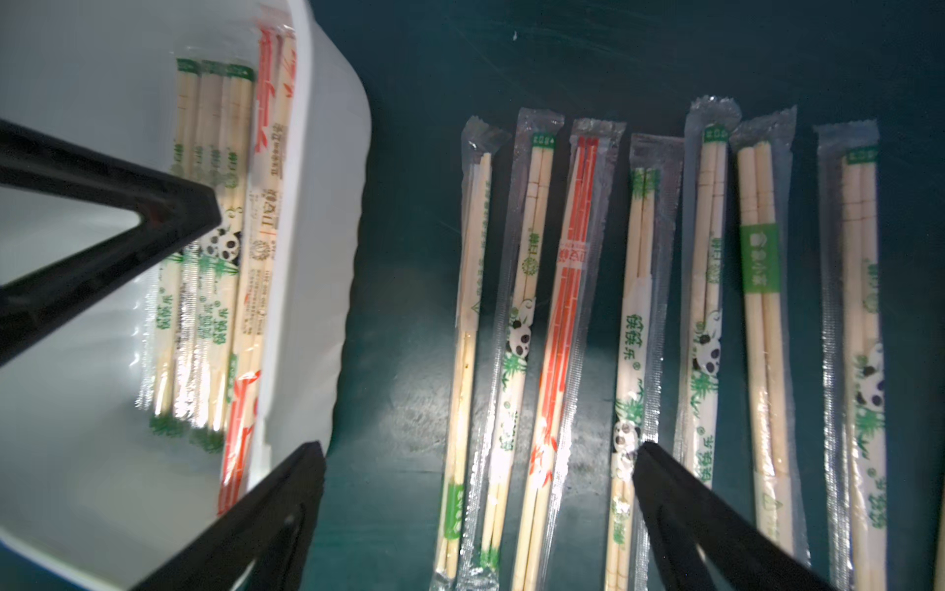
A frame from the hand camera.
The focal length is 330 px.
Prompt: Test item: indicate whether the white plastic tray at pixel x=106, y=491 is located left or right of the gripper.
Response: left

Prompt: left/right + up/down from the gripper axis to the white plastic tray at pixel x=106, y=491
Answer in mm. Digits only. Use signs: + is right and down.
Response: -186, 76

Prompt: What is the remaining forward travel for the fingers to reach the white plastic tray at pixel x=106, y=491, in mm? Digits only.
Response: 42

